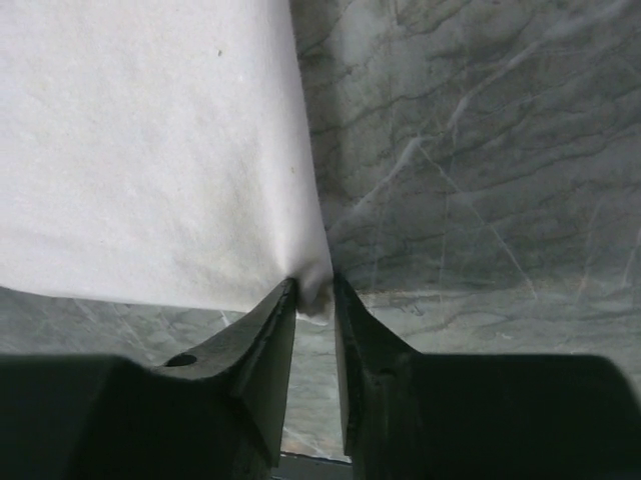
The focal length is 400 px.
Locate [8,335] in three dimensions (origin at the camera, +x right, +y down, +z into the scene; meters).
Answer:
(-0.273, 0.083, 0.332)

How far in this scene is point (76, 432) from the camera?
30 mm

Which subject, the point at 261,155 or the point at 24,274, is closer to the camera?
the point at 261,155

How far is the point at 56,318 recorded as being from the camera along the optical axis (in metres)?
0.267

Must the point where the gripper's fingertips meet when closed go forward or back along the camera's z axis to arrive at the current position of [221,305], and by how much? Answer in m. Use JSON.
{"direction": "forward", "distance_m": 0.030}

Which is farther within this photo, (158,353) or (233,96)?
(158,353)

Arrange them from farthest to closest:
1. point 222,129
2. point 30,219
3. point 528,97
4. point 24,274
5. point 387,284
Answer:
point 24,274
point 30,219
point 387,284
point 222,129
point 528,97

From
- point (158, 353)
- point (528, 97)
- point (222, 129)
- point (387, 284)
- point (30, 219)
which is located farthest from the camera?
point (158, 353)

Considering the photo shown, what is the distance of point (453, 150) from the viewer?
3.85 inches

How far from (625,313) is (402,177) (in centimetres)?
8.3

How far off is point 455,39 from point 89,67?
9.6cm

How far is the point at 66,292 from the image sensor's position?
21.8 cm

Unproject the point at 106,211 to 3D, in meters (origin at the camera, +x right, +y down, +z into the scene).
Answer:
(-0.089, -0.011, 0.157)

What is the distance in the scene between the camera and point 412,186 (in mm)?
109

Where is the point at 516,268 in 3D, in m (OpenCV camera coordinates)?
(0.057, 0.009, 0.119)

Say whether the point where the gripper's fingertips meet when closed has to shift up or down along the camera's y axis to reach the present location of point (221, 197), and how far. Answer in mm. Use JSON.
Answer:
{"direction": "up", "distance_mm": 32}

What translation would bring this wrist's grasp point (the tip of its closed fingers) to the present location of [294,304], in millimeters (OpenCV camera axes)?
(-8, 7, 2)

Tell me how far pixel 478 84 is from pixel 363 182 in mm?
40

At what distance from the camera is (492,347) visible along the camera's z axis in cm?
15.1

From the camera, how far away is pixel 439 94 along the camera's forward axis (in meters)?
0.089

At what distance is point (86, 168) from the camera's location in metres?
0.142

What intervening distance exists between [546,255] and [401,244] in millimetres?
42

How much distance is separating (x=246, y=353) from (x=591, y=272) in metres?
0.099

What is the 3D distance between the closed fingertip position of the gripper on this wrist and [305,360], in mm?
71

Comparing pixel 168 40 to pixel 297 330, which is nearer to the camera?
pixel 168 40

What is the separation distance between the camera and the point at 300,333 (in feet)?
0.606

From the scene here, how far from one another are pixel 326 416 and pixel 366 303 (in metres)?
0.136
